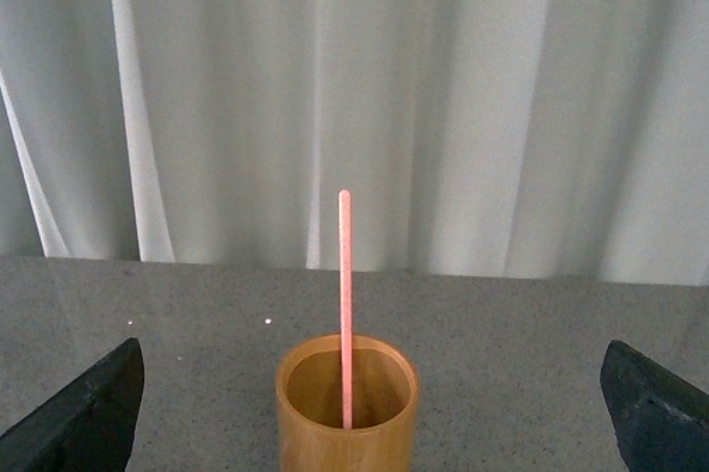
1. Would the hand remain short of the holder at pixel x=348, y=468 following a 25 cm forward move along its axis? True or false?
false
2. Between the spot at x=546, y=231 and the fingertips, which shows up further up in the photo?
The spot at x=546, y=231 is further up in the photo.
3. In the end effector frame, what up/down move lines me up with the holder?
18.9 cm down relative to the gripper axis.
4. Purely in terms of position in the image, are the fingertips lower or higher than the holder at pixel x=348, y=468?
In the image, the fingertips appear higher than the holder at pixel x=348, y=468.
